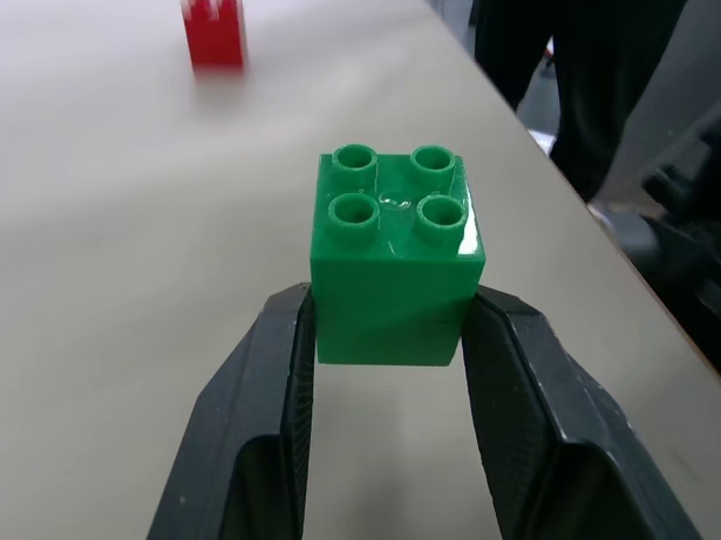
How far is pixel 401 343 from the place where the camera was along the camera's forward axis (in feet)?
0.322

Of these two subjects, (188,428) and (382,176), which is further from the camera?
(382,176)

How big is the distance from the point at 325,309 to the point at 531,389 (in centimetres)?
4.2

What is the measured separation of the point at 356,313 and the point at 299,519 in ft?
0.126

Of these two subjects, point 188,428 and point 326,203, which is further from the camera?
point 326,203

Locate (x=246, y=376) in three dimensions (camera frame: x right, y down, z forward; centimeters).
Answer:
(-1.6, 1.5, 6.4)

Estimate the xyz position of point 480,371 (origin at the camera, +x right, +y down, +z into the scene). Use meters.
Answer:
(0.022, 0.018, 0.084)

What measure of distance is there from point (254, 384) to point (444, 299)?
41 mm

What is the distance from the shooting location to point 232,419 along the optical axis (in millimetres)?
59

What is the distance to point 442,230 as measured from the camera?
80 millimetres

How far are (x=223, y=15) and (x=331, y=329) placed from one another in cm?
23.7

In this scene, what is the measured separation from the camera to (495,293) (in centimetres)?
8.9

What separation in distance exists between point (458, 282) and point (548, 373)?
0.081ft

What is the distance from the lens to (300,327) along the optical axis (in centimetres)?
7.7

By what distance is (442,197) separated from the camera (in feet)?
0.279

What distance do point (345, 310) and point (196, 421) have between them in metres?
0.038

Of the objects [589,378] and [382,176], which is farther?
[382,176]

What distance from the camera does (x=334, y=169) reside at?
92 millimetres

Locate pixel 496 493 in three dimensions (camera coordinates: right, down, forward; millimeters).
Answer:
(21, 35, 72)

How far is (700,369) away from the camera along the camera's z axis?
0.140 metres

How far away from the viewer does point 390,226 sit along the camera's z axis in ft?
0.283
